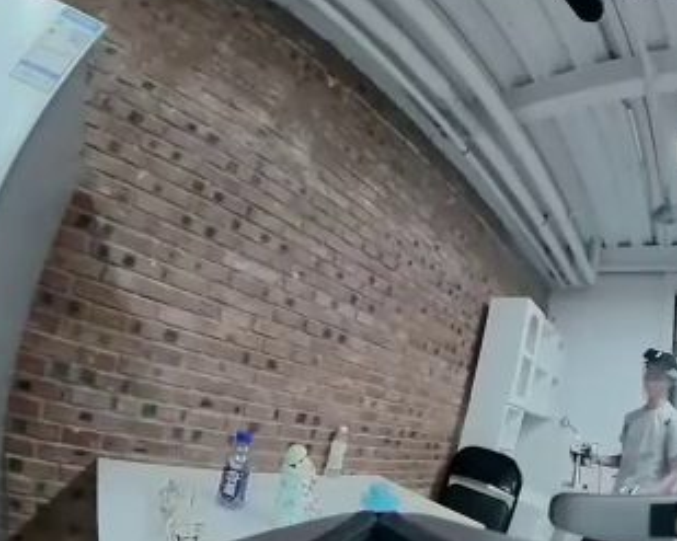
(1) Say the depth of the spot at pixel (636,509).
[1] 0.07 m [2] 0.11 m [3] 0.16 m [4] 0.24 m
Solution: [2] 0.11 m
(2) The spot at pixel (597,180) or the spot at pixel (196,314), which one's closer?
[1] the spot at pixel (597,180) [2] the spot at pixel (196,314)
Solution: [2] the spot at pixel (196,314)
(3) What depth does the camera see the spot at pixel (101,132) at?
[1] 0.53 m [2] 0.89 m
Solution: [2] 0.89 m
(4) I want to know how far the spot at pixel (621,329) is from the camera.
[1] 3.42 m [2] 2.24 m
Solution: [2] 2.24 m
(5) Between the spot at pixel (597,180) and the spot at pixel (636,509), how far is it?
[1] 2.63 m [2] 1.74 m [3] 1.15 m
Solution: [1] 2.63 m
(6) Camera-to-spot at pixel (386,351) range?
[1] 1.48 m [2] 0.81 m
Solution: [1] 1.48 m
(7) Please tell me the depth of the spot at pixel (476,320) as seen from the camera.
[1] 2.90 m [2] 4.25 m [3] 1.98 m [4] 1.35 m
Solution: [3] 1.98 m
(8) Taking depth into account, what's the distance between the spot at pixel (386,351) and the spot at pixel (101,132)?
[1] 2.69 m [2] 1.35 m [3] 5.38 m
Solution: [2] 1.35 m
